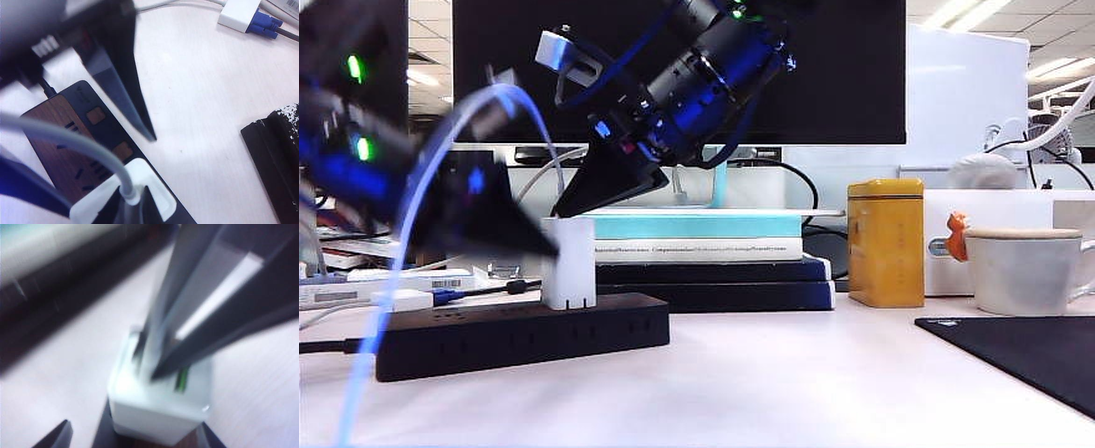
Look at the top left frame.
In the left-right direction, the strip @ <70, 160> is displaced from the claw by 5.6 cm left.
Laterally, the charger @ <140, 191> lies away from the gripper tips by 0.4 cm right.
The camera sees the strip @ <70, 160> at a depth of 16.7 cm.
The charger @ <140, 191> has a depth from the camera of 9.5 cm.
